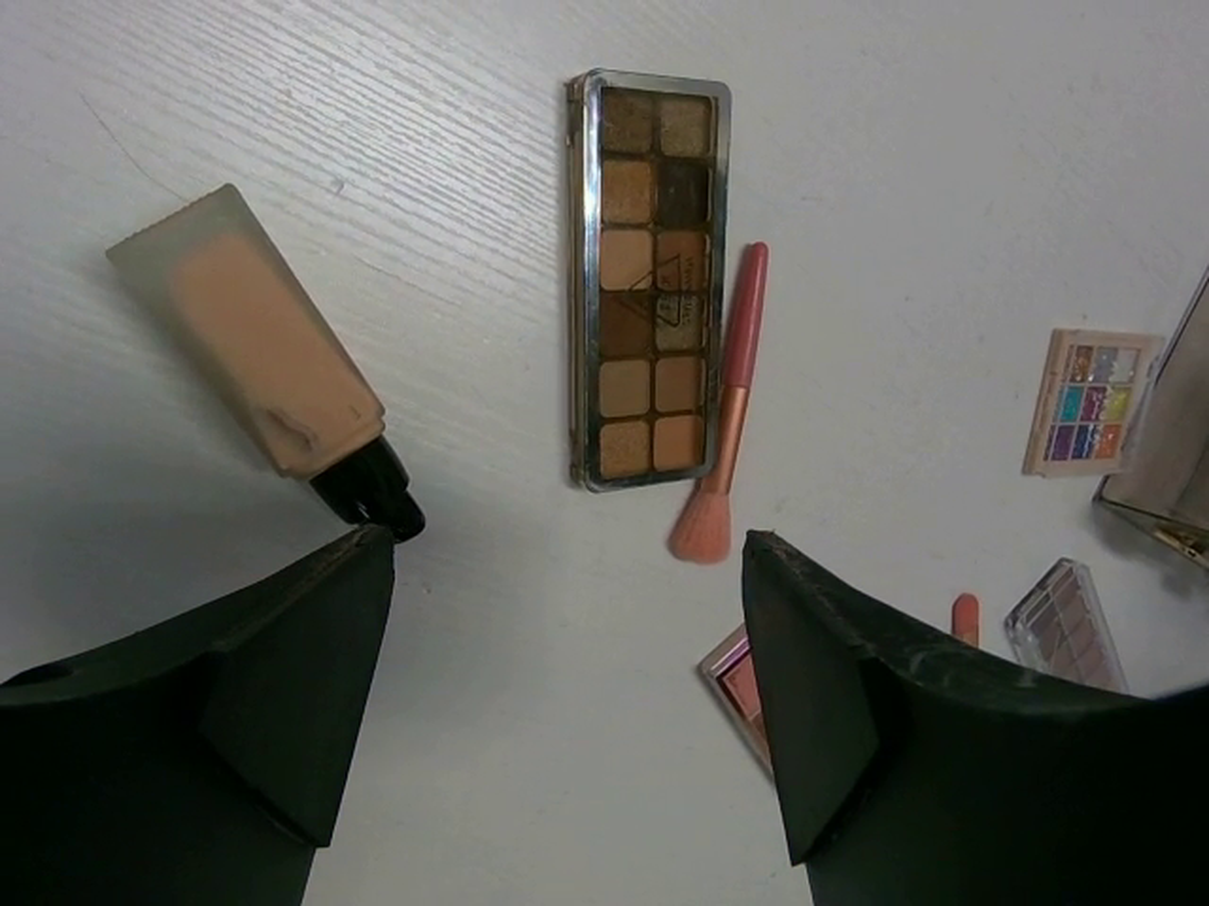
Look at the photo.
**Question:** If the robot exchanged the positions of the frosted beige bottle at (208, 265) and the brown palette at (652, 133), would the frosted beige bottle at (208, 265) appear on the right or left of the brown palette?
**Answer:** right

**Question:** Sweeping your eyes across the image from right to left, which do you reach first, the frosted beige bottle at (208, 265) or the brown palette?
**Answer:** the brown palette

